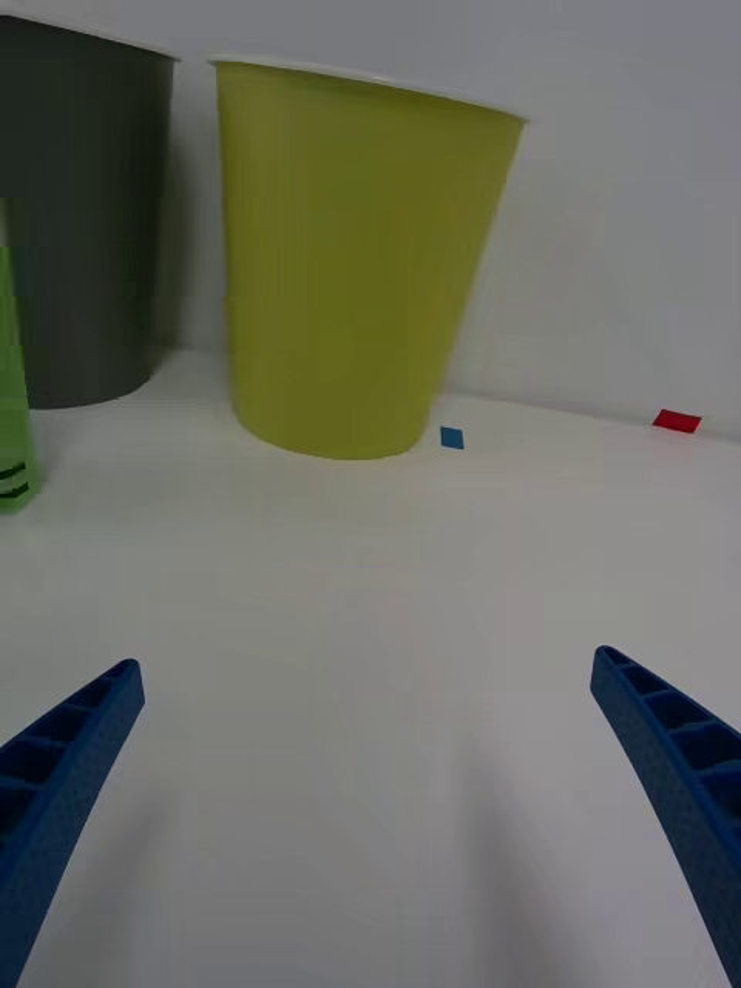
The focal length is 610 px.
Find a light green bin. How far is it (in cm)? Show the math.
Position in the image: (349, 253)
Edge pixels: (302, 452), (371, 83)
Apparent size = sqrt((371 - 302)**2 + (452 - 83)**2) = 375 px
True size ~ 22.6 cm
Distance = focal length * true size / apparent size = 610 * 22.6 / 375 = 36.8 cm
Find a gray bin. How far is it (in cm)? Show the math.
Position in the image: (76, 218)
Edge pixels: (87, 34), (87, 405)
Apparent size = 405 - 34 = 371 px
True size ~ 22.4 cm
Distance = focal length * true size / apparent size = 610 * 22.4 / 371 = 36.8 cm
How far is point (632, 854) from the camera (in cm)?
21.7
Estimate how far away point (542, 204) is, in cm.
49.9
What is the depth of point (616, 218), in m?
0.503
